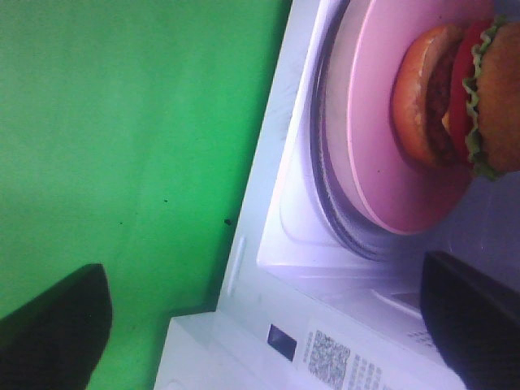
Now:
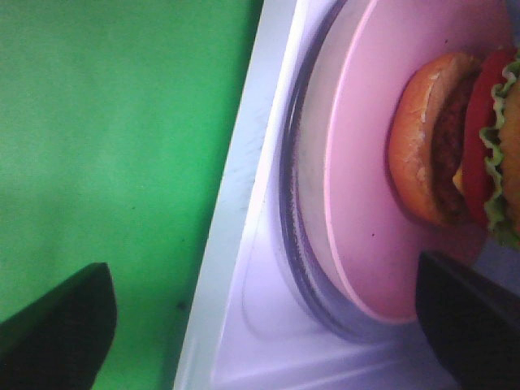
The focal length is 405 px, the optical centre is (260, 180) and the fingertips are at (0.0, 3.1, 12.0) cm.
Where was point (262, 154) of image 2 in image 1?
[297, 97]
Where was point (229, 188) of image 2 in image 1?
[270, 125]
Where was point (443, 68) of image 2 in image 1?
[436, 35]
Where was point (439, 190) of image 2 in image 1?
[431, 132]
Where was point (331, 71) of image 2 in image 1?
[353, 29]
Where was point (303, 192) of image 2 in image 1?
[330, 121]
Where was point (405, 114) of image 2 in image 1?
[406, 70]
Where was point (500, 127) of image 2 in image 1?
[478, 77]
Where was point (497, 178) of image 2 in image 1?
[475, 116]
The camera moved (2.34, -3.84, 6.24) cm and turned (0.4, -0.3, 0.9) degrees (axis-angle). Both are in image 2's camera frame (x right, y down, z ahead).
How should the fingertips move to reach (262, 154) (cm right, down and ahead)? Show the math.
Match in image 1: (297, 97)
Lens distortion: small
Corrected for the turn = (297, 97) rotated by (-0.4, 0.3, -0.9) degrees = (298, 99)
Shift in y = 99 - 154 = -55 px
Pixels from centre = 99 - 180 = -81 px
Depth = (focal length × move down - pixels from centre × move ahead) / shift = (405 × (-3.84) - (-81) × 6.24) / (-55) = (-1555.2 - (-505.44)) / (-55) = -1049.76 / (-55) = 19.1 cm
Right of the camera = (x - centre x) × depth / focal length = (262 - 260) × 19.1 / 405 = 0.1 cm
Down from the camera = (y - centre y) × depth / focal length = (154 - 180) × 19.1 / 405 = -1.2 cm
From the fingertips = (right, down, depth) - fingertips = (0.1, -1.2, 19.1) - (0.0, 3.1, 12.0) = (0.1, -4.3, 7.1) cm
Would the fingertips close on that exact spot? no
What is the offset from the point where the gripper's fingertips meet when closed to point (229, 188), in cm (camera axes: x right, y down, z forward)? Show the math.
Match in image 1: (270, 125)
Lens distortion: small
Corrected for the turn = (270, 125) rotated by (-0.4, 0.3, -0.9) degrees = (271, 128)
Shift in y = 128 - 188 = -60 px
Pixels from centre = 128 - 180 = -52 px
Depth = (focal length × move down - pixels from centre × move ahead) / shift = (405 × (-3.84) - (-52) × 6.24) / (-60) = (-1555.2 - (-324.48)) / (-60) = -1230.72 / (-60) = 20.5 cm
Right of the camera = (x - centre x) × depth / focal length = (229 - 260) × 20.5 / 405 = -1.6 cm
Down from the camera = (y - centre y) × depth / focal length = (188 - 180) × 20.5 / 405 = 0.4 cm
From the fingertips = (right, down, depth) - fingertips = (-1.6, 0.4, 20.5) - (0.0, 3.1, 12.0) = (-1.6, -2.7, 8.5) cm
Would the fingertips close on that exact spot? no
